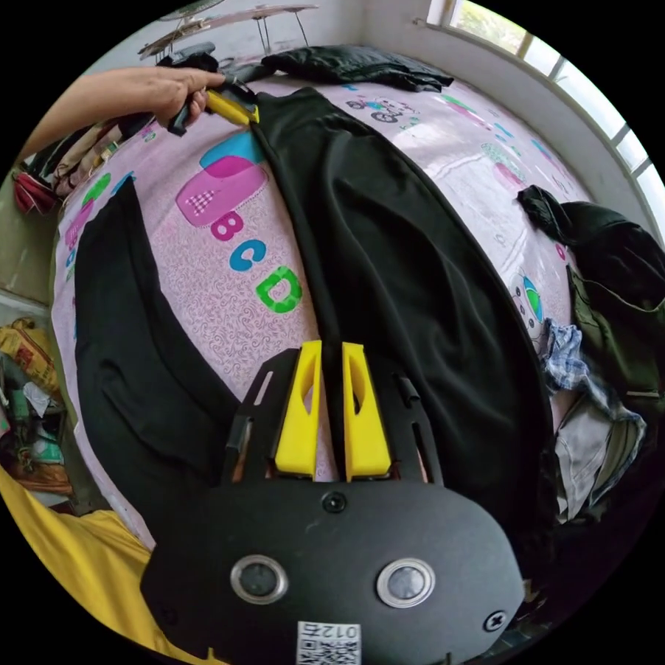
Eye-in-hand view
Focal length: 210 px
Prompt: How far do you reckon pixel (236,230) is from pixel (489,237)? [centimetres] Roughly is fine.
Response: 32 cm

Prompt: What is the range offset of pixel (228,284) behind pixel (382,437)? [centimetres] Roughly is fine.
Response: 12 cm

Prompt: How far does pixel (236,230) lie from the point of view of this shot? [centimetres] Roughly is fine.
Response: 20 cm

